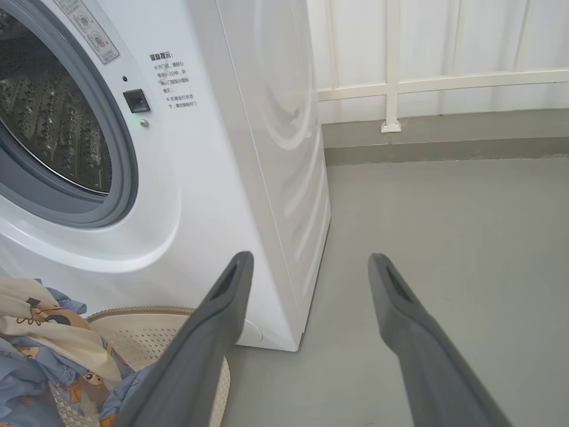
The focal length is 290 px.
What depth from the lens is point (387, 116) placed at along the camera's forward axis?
1040 millimetres

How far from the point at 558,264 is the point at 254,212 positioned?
0.638 metres

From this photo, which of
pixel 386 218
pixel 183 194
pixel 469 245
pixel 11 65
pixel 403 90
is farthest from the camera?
pixel 403 90

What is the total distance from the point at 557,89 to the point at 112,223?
137.7 centimetres

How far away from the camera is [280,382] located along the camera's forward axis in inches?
19.58

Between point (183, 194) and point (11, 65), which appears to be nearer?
point (183, 194)

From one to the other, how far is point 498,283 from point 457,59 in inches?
28.61

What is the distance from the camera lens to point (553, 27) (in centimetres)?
77.2

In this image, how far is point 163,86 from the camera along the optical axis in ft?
0.879

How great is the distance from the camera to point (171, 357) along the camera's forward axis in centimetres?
6.5

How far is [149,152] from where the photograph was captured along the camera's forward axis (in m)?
0.339

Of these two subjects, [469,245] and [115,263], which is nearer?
[115,263]

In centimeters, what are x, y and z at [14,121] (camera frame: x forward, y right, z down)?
(47.9, -43.0, -14.6)

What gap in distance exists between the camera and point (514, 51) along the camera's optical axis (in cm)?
84.7

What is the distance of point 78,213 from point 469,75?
1.102m

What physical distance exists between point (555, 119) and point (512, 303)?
0.789m

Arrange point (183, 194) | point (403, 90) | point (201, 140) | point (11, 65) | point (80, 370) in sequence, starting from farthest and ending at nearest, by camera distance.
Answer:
point (403, 90)
point (11, 65)
point (80, 370)
point (183, 194)
point (201, 140)

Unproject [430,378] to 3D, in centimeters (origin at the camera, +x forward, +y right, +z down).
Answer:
(6.5, 3.3, 3.7)

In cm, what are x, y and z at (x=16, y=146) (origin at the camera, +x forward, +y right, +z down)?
(47.9, -42.5, -10.7)

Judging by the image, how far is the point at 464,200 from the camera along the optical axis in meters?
0.785

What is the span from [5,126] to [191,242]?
0.368 metres

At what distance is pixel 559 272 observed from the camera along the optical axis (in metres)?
0.544
